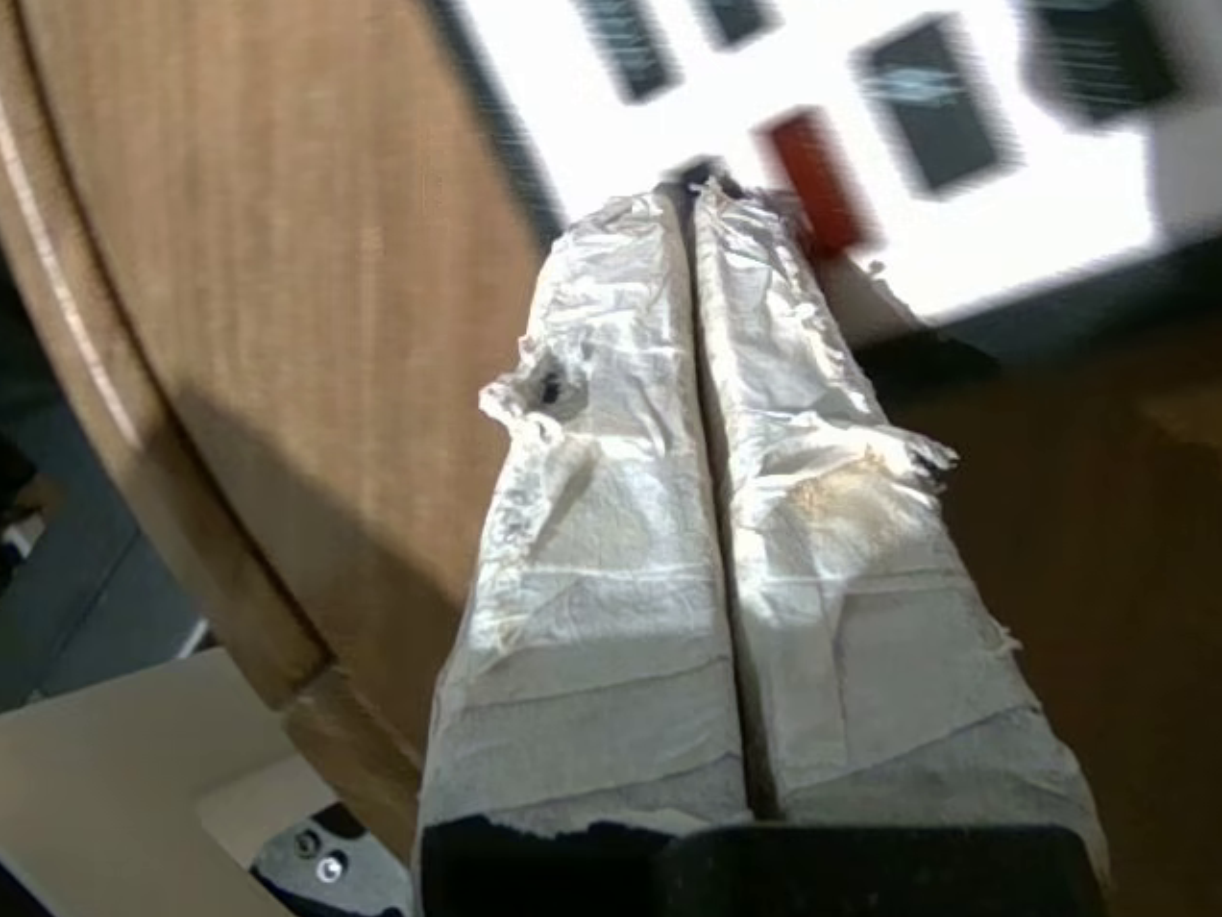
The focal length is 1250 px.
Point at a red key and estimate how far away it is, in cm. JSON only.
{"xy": [796, 137], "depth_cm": 11.5}
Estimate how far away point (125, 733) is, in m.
0.285
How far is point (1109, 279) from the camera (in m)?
0.102
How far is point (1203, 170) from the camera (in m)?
0.094
